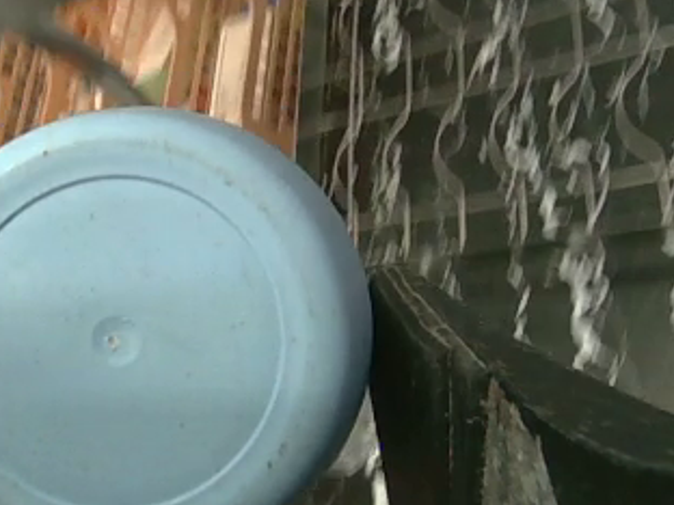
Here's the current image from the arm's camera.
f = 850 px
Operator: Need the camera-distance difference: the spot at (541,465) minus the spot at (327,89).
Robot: around -0.601 m
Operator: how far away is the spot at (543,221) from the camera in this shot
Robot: around 0.557 m
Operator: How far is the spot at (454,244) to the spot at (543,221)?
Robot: around 0.060 m
